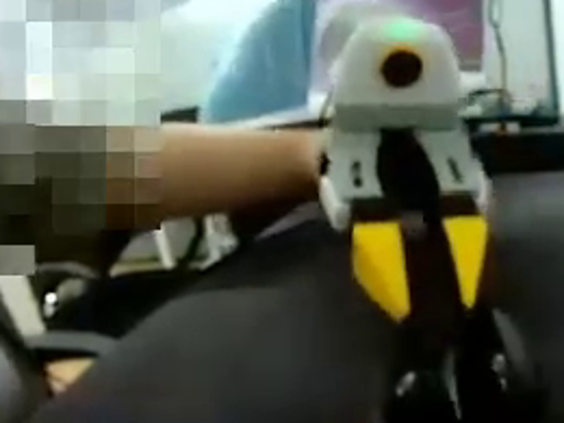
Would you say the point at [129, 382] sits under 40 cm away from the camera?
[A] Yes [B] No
[A]
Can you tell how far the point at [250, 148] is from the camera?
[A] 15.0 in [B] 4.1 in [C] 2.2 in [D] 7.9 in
[A]
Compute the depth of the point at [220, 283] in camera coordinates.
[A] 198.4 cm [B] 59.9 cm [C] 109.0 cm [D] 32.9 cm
[D]
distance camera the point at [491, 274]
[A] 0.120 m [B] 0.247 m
[B]
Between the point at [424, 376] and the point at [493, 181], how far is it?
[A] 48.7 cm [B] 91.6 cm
[A]
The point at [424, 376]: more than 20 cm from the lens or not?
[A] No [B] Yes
[A]
